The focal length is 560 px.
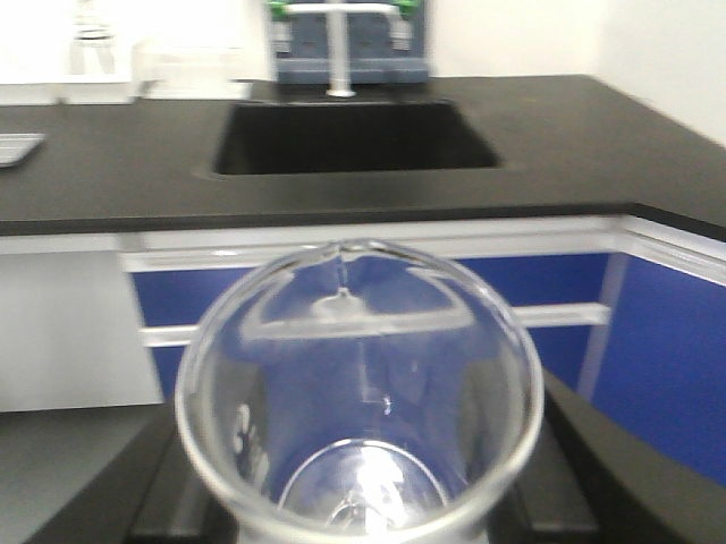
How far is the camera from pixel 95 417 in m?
1.574

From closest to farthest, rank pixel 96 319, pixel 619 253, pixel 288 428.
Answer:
pixel 288 428 → pixel 619 253 → pixel 96 319

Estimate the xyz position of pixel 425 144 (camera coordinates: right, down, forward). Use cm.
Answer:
(15.8, -27.4, 140.5)

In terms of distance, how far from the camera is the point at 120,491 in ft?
0.261

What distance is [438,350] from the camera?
119 millimetres

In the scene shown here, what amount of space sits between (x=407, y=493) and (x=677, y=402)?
0.939 meters

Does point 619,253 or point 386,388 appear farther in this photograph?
point 619,253

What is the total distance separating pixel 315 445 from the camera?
0.405 ft

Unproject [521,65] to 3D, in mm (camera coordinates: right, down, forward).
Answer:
(436, -520, 1556)

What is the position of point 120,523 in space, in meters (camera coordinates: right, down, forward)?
(-0.031, 0.035, 0.073)

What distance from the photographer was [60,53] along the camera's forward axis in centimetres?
128.7

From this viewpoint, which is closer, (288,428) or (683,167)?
(288,428)

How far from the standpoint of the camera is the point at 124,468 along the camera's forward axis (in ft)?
0.278

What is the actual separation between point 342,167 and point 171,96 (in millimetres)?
440

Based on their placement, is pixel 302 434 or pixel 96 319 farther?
pixel 96 319

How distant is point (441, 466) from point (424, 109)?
1319mm

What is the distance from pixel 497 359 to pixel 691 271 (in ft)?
2.743

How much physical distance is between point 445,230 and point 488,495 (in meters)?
0.792

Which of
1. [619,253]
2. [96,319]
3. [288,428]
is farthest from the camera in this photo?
[96,319]

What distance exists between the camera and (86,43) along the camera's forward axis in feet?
4.276

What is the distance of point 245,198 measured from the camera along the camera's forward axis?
2.868 feet

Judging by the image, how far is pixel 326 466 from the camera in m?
0.122
